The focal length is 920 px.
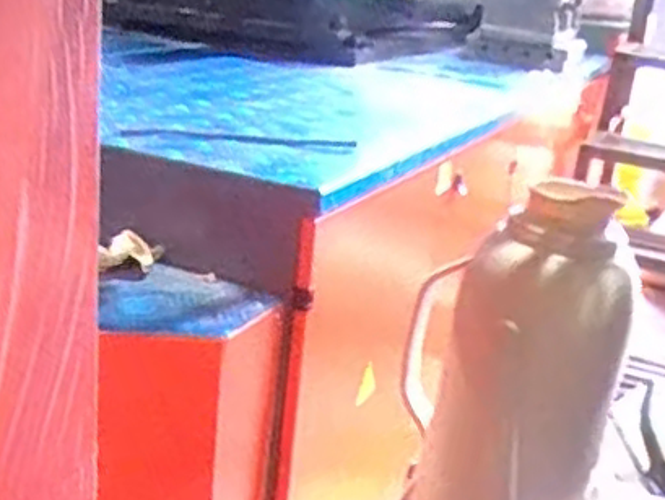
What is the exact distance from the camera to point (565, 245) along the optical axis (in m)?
0.625

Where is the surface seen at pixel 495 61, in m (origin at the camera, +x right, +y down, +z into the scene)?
(0.424, -0.493, 2.459)

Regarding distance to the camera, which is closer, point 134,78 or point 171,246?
point 171,246

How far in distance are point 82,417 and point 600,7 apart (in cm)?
232.0

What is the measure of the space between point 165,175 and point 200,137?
0.500 feet

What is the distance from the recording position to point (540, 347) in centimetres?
65.6

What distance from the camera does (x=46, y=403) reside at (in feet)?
2.156

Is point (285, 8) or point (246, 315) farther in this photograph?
point (285, 8)

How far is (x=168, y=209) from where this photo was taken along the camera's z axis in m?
1.163

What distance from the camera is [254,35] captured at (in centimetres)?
244.7

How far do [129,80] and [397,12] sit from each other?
897 millimetres

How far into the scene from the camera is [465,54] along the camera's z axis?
2.451 m

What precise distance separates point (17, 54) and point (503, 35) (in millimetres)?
1922

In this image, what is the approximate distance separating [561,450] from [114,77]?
1239 mm

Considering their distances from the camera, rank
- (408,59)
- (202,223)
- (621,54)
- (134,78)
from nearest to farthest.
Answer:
(202,223), (134,78), (408,59), (621,54)

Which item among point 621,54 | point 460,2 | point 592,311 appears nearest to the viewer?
point 592,311

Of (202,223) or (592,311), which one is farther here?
(202,223)

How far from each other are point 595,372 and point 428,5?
1.946 m

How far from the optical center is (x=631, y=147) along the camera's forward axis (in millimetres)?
2659

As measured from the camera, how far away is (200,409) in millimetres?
1058

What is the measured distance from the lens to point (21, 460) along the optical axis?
65.9cm

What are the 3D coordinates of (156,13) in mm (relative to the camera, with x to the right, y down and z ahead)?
(-459, -613, 2396)

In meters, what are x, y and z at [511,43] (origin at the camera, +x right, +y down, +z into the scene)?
(0.460, -0.532, 2.427)
